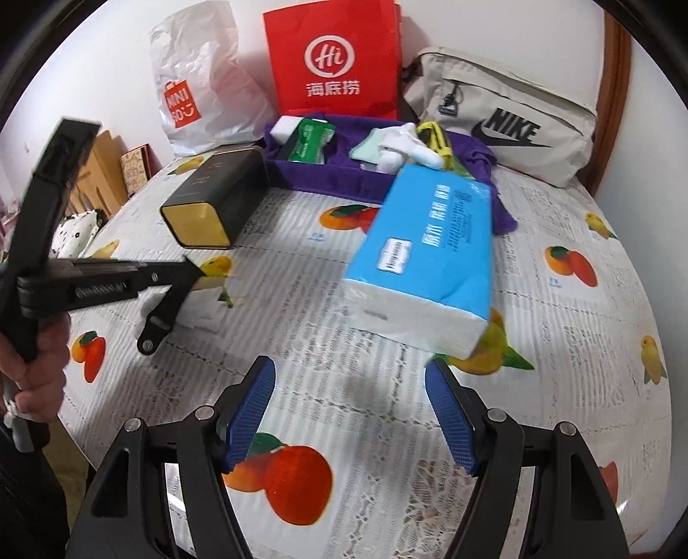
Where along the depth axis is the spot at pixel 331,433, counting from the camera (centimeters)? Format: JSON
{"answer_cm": 14.7}

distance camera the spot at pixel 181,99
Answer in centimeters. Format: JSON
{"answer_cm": 31.1}

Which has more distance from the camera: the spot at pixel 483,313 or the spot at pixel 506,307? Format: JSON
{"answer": "spot at pixel 506,307"}

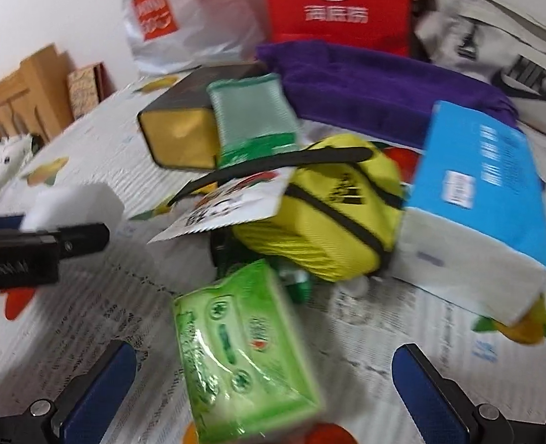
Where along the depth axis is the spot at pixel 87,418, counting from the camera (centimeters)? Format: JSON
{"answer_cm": 6.1}

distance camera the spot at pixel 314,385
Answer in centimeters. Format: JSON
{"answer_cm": 9.9}

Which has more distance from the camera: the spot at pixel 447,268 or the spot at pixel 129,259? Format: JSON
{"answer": "spot at pixel 129,259"}

